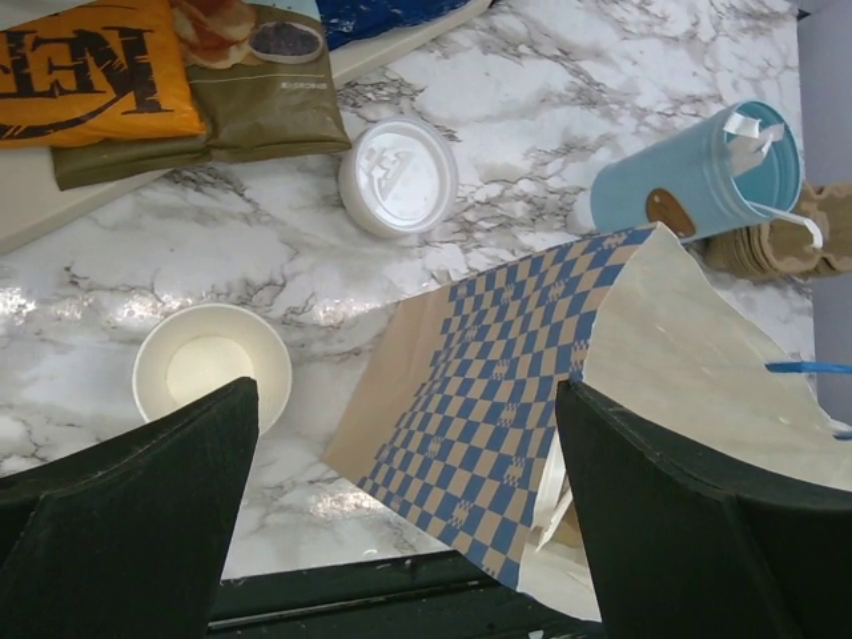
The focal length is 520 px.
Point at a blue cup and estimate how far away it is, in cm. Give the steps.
Pixel: (679, 183)
Edges: (673, 136), (718, 232)
Size in the image = sqrt((718 - 673)^2 + (232 - 136)^2) = 106 px
Real size ≈ 9.6 cm
Distance = focal length * real size / size in the image = 520 * 9.6 / 106 = 47.1 cm
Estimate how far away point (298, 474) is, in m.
0.409
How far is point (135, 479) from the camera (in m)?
0.086
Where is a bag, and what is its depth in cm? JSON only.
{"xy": [89, 72], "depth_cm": 30.5}
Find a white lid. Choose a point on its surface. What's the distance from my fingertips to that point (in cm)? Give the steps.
Where the fingertips would meet: pixel (407, 391), depth ≈ 14.9 cm
White lid: pixel (406, 173), depth ≈ 42.7 cm
Ahead = object depth - fingertip depth = 42.7 - 14.9 = 27.8 cm
Right of the fingertips ≈ -1.2 cm
Down from the fingertips ≈ -14.3 cm
Distance = sqrt(ahead^2 + right^2 + down^2) = sqrt(27.8^2 + (-1.2)^2 + (-14.3)^2) = 31.3 cm
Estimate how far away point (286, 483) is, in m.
0.404
